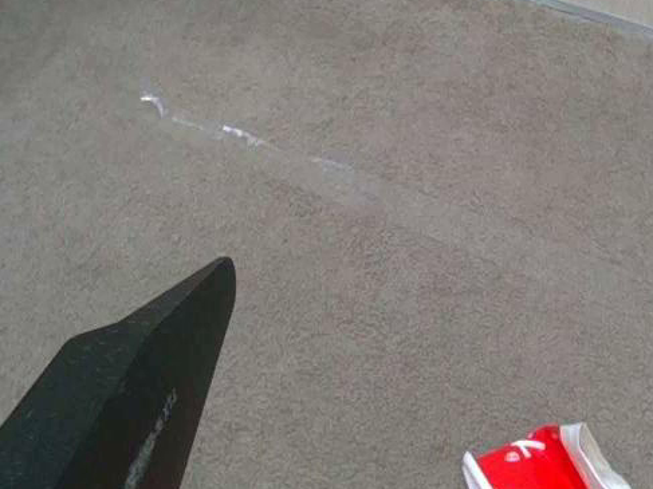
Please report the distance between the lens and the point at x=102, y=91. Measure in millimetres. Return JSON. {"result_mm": 747}
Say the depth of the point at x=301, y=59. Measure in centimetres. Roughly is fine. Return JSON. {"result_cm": 80}
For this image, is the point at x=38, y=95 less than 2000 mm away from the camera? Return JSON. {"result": true}
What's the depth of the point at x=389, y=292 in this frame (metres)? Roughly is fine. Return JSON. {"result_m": 0.56}
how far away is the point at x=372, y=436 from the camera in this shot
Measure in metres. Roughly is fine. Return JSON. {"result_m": 0.47}
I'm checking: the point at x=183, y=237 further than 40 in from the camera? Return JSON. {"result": false}
